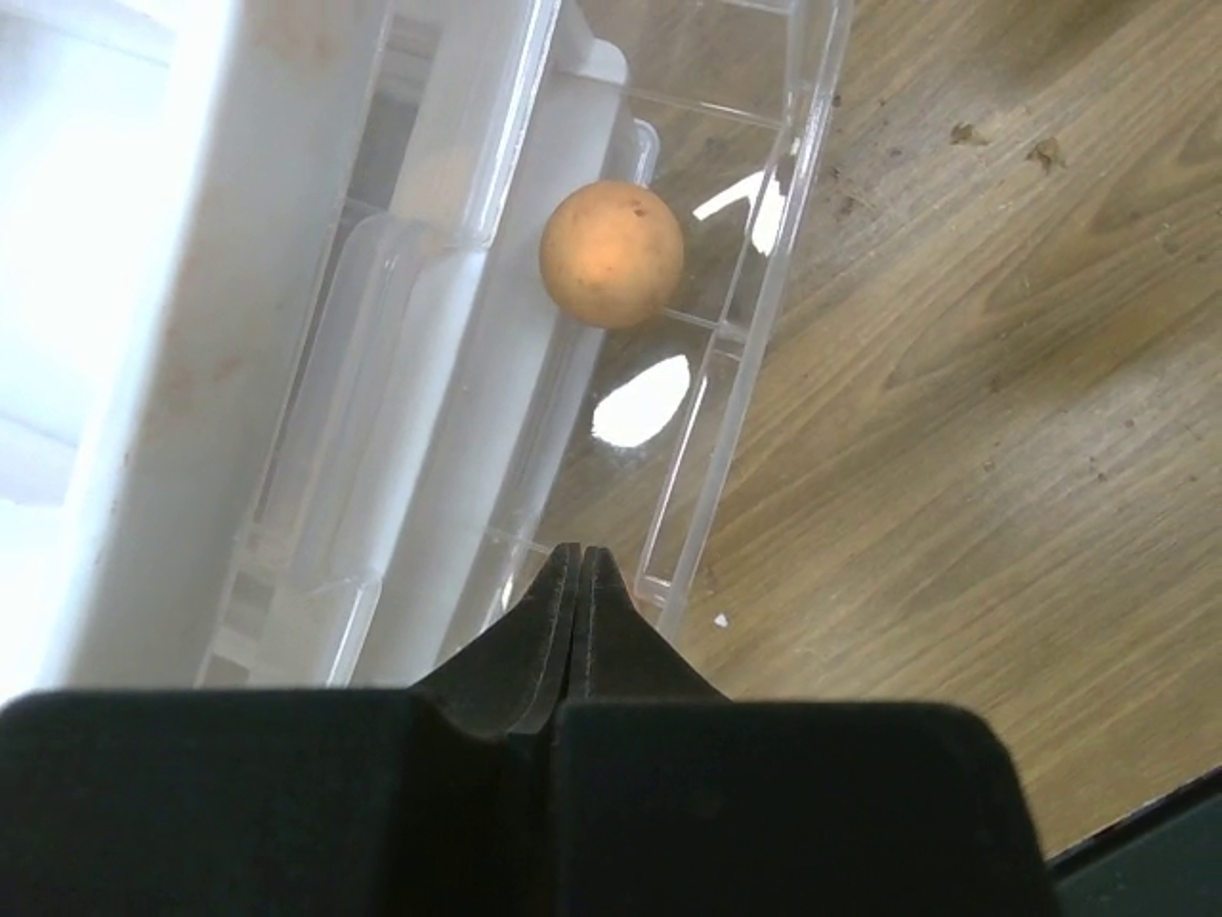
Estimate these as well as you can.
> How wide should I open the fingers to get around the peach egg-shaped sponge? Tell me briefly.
Best guess: 3.8 centimetres.
